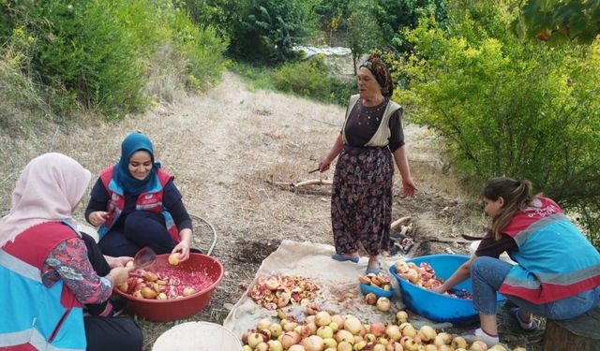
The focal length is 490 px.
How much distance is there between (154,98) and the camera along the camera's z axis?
934 centimetres

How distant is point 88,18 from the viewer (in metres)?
6.76

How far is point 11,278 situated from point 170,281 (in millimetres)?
1130

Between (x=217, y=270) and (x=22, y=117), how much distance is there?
400 cm

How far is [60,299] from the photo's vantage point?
7.04 feet

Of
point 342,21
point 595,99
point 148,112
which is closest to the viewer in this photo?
point 595,99

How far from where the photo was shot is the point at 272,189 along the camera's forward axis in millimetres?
5820

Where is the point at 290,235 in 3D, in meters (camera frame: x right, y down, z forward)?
(-0.09, 0.56, 4.61)

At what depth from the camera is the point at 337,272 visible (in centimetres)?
373

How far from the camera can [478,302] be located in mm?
2824

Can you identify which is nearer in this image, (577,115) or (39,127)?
(577,115)

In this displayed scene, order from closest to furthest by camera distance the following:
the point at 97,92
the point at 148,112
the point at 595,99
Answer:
the point at 595,99, the point at 97,92, the point at 148,112

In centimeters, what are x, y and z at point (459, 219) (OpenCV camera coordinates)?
(172, 47, 529)

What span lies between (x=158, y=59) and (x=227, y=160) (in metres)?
4.88

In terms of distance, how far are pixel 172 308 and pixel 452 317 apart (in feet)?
5.59

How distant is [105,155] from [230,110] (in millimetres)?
5142

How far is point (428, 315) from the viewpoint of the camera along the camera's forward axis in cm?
311

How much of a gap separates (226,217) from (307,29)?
16.2 meters

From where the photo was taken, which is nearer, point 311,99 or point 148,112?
point 148,112

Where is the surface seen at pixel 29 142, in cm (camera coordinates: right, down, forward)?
(-305, -37, 555)

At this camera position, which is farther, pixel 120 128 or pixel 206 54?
pixel 206 54

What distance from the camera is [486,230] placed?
511 cm

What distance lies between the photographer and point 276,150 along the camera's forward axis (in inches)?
308
